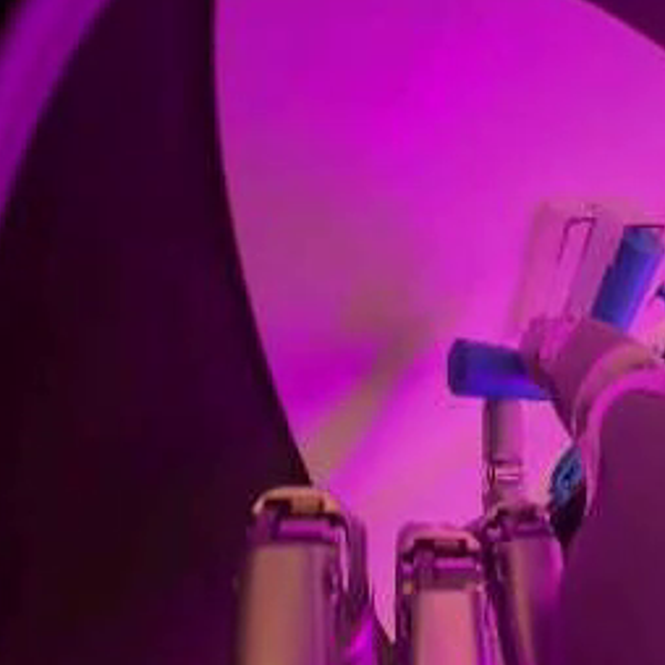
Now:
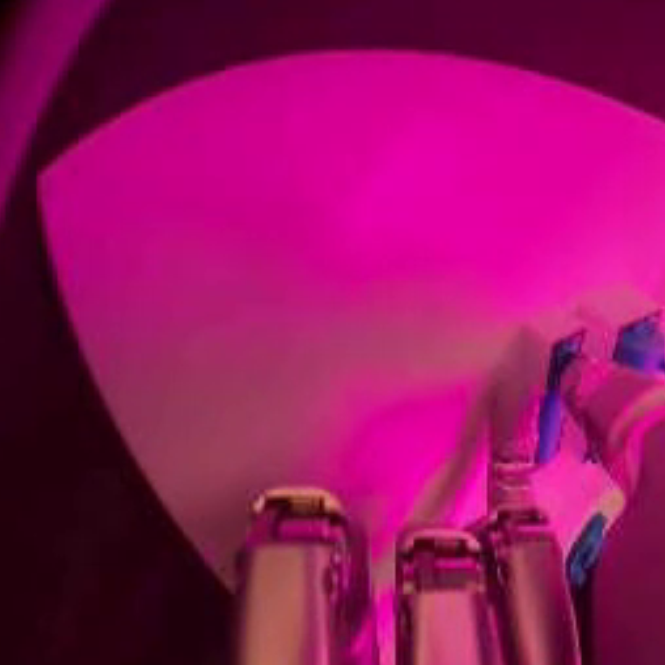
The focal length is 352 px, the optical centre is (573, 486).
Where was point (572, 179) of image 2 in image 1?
[598, 90]
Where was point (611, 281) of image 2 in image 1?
[621, 191]
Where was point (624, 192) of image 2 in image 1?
[641, 115]
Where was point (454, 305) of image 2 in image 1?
[491, 164]
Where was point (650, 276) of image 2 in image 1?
[657, 199]
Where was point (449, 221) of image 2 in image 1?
[498, 94]
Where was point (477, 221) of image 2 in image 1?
[519, 101]
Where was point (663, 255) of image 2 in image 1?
out of view
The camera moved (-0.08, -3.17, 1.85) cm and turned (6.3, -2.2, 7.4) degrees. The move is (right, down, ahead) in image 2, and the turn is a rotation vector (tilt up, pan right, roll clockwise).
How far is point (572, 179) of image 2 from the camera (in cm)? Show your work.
Match in image 1: (598, 90)
Lens distortion: too large to triangulate
Depth ≈ 9.8 cm
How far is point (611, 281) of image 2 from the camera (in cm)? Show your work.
Match in image 1: (621, 191)
Lens distortion: too large to triangulate
Depth ≈ 14.9 cm
